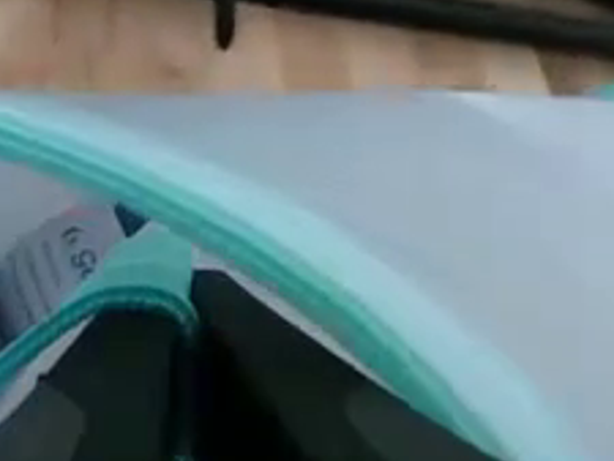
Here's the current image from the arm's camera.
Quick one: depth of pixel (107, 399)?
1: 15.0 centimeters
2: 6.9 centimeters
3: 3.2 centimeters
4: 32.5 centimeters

2

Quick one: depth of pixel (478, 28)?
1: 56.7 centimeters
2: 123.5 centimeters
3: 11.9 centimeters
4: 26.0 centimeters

1

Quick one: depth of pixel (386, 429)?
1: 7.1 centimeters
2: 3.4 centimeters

1

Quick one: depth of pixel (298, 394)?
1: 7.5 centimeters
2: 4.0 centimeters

1

